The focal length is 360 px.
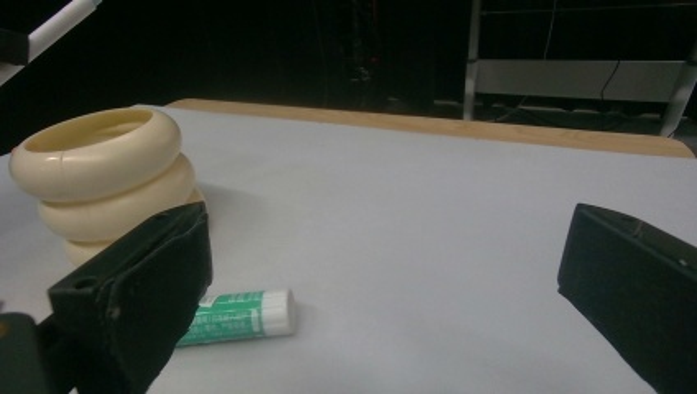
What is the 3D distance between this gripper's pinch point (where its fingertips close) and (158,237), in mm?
63

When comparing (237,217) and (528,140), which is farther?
(528,140)

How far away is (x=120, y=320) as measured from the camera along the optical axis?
5.7cm

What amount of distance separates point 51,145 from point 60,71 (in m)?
0.751

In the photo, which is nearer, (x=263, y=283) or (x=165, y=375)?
(x=165, y=375)

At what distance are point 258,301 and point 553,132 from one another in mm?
400

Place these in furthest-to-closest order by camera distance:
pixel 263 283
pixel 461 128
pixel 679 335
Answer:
pixel 461 128 > pixel 263 283 > pixel 679 335

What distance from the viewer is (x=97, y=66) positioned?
888 millimetres

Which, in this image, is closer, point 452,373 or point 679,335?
point 679,335

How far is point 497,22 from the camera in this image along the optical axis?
1.532 metres

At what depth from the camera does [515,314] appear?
20.1cm

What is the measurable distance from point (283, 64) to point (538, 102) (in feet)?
4.354

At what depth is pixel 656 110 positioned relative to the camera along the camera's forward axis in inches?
65.27

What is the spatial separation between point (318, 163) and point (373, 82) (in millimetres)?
1735

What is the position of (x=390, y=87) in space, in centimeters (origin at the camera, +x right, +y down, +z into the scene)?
(23.3, -60.1, 197.0)

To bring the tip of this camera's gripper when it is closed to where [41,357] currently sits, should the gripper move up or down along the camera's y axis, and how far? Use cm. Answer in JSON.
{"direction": "down", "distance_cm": 1.6}

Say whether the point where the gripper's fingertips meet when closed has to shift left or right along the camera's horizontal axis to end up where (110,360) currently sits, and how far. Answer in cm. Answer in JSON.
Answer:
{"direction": "left", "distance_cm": 4.7}

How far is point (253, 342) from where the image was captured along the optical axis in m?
0.203

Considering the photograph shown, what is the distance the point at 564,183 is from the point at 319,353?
0.246 meters

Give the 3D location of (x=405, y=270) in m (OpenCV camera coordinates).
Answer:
(0.038, 0.049, 0.239)

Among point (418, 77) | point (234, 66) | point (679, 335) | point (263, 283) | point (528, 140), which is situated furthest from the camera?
point (418, 77)

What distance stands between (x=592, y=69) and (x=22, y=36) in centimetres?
169.3

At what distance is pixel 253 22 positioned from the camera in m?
1.375

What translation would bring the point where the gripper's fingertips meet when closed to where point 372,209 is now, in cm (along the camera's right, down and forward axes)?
(1.1, 0.4, 18.7)

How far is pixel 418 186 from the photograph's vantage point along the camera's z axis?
32.3 centimetres

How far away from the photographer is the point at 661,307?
6.5 centimetres

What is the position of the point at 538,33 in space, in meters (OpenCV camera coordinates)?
(0.807, -0.693, 1.505)
